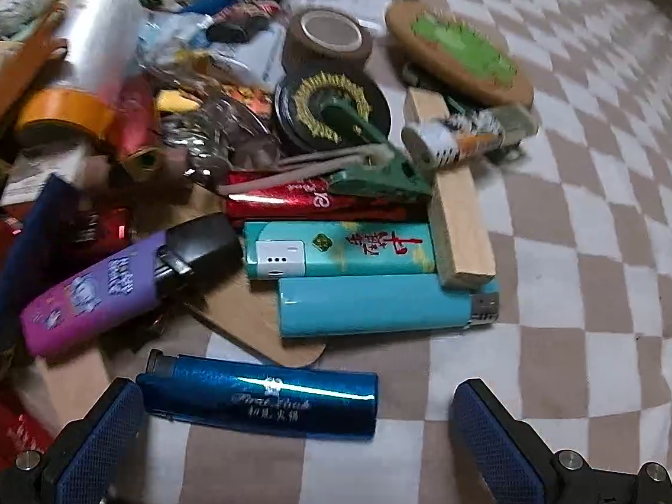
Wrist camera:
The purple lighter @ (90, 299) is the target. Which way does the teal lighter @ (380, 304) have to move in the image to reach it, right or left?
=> Left
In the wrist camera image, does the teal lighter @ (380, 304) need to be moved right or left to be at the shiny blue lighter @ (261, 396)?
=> Left
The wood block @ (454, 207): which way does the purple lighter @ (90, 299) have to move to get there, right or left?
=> Right
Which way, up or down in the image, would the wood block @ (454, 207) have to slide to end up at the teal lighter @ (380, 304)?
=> Down
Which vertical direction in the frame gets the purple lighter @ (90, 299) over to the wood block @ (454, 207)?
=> Up
